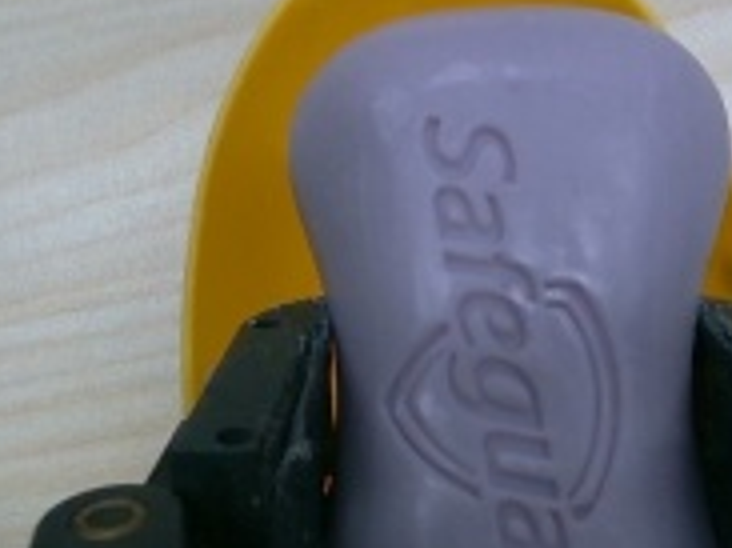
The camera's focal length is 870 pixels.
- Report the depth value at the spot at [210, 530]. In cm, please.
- 7.3 centimetres.
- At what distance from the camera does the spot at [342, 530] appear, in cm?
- 8.8 centimetres.
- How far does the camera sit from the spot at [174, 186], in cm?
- 17.3 centimetres.
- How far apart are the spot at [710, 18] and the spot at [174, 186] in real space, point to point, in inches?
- 4.4 inches.
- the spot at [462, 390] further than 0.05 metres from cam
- Yes.
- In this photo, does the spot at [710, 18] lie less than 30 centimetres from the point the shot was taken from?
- Yes.
